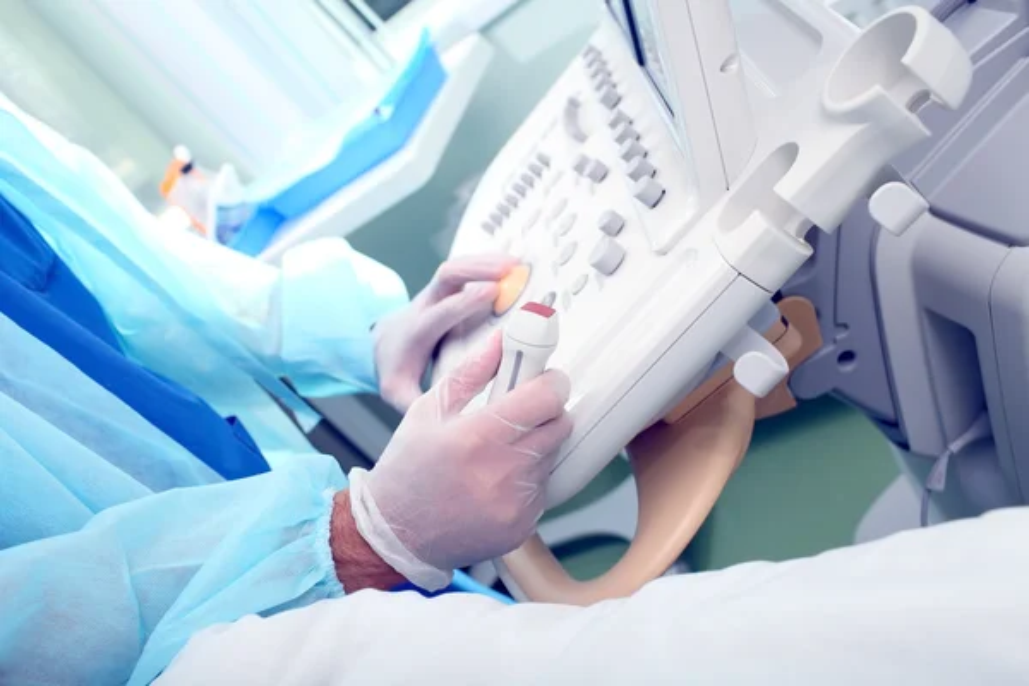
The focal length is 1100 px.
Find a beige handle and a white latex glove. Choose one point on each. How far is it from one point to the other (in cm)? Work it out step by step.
Beige handle: at (673, 477), depth ≈ 70.0 cm
White latex glove: at (462, 474), depth ≈ 63.9 cm
Gap across the image ≈ 13.2 cm
Depth gap = 70.0 - 63.9 = 6.1 cm
Straight-line distance = √(gap across the image² + depth gap²) = √(13.2² + 6.1²) = 14.5 cm
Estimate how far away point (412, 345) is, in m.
0.834
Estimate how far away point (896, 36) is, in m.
0.546
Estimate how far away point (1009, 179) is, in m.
0.650
